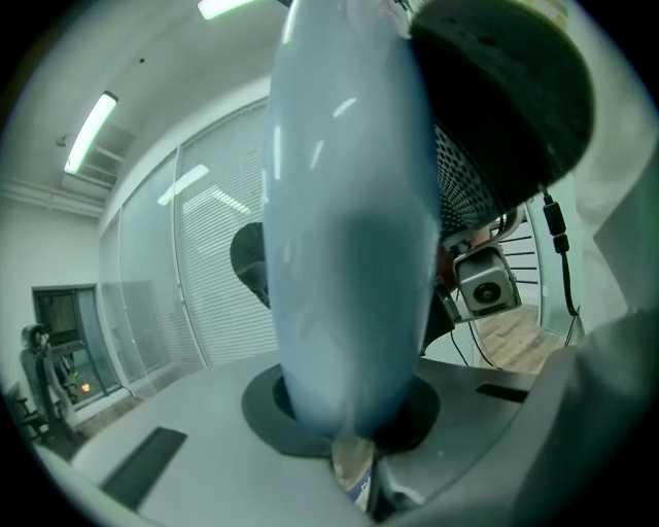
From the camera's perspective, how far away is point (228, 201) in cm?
76.7

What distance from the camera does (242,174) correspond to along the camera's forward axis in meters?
0.77

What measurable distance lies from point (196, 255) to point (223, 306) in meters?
0.37

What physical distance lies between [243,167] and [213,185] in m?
0.23

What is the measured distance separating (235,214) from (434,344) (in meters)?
1.31

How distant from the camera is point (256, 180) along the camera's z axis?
0.76 meters

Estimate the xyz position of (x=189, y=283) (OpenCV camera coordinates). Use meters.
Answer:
(-0.906, 0.129, 0.765)

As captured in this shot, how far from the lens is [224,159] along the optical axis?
77.7cm

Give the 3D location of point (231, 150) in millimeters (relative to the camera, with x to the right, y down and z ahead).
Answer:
(-678, -742, 777)

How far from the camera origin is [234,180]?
76.8 cm

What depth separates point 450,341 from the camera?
0.70 m

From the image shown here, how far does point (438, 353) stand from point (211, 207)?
5.164 feet

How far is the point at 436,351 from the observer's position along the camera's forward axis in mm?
699

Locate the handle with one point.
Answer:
[345,258]

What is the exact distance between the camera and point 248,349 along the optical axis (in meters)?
0.75
